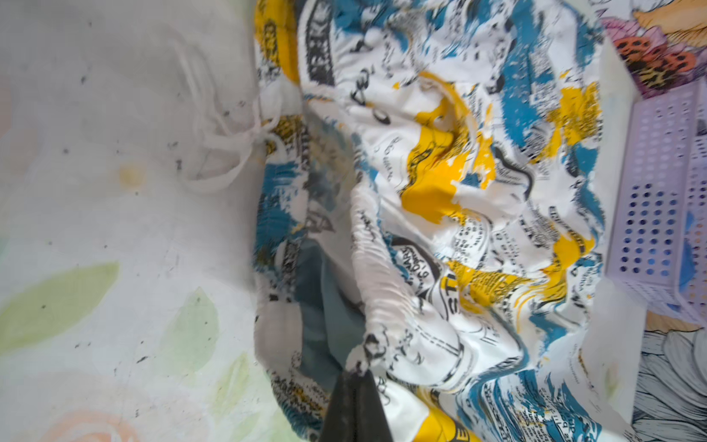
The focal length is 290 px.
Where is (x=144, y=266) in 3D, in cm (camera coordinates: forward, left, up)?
(16.1, 11.6, -2.4)

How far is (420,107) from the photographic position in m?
0.236

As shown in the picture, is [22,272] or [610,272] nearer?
[22,272]

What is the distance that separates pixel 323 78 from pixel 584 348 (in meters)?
0.519

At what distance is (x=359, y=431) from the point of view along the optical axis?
0.068 metres

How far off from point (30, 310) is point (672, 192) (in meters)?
0.703

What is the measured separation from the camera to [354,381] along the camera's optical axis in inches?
3.36

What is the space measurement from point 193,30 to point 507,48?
0.975 ft

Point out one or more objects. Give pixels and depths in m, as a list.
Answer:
- white drawstring [217, 129]: 0.179 m

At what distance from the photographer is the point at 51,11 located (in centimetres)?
14.3

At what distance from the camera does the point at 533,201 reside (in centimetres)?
34.0

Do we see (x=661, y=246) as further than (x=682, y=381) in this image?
No

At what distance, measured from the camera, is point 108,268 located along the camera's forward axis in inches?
6.02

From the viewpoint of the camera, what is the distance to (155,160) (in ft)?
0.537

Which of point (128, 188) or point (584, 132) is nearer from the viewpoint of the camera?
point (128, 188)

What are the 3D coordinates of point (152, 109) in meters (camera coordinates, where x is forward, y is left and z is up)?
(0.163, 0.112, 0.058)

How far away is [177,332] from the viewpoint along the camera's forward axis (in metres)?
0.168

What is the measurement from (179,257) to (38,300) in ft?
0.200
